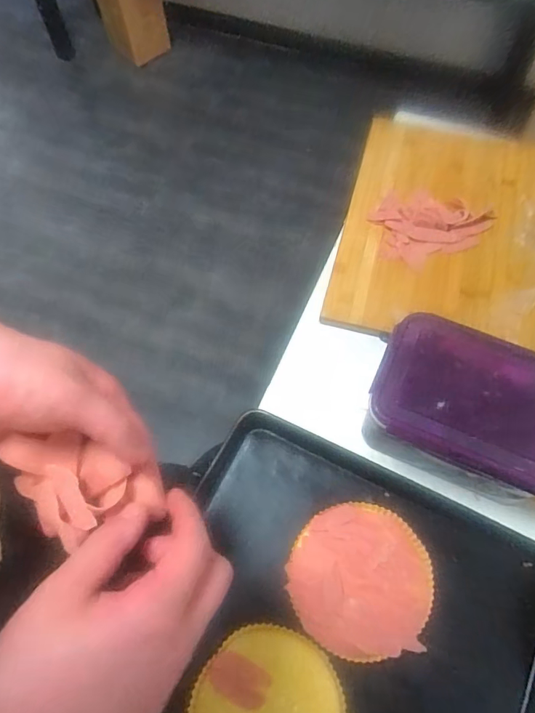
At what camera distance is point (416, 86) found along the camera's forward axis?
7.023 ft

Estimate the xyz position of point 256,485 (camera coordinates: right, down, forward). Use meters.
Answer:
(-0.012, 0.151, 0.564)

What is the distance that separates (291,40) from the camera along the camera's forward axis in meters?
2.366

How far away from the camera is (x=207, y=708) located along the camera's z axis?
0.451m

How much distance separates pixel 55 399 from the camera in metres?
0.263

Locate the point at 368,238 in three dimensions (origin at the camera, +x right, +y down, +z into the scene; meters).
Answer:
(0.147, -0.173, 0.717)

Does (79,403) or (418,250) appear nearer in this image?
(79,403)

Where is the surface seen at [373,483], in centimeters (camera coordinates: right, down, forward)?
(12.3, 14.8, 56.1)

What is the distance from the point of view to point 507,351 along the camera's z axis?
0.525m

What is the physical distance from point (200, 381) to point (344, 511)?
1.111 metres

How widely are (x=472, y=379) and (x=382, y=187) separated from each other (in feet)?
1.234

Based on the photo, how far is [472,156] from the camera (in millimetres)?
765

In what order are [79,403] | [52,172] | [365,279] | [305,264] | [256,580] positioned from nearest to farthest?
[79,403], [256,580], [365,279], [305,264], [52,172]

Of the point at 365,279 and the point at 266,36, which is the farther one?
the point at 266,36

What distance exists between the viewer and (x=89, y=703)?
0.222 meters

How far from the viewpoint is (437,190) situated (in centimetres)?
76.2

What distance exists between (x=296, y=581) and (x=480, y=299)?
43.6cm

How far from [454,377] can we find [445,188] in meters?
0.387

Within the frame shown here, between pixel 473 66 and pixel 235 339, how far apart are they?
5.253 feet

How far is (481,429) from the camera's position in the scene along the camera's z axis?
1.578ft

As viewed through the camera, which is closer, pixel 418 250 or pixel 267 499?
pixel 267 499

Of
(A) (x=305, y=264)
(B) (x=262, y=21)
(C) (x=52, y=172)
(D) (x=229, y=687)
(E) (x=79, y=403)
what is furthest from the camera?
(B) (x=262, y=21)

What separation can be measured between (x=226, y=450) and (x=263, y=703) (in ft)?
0.836
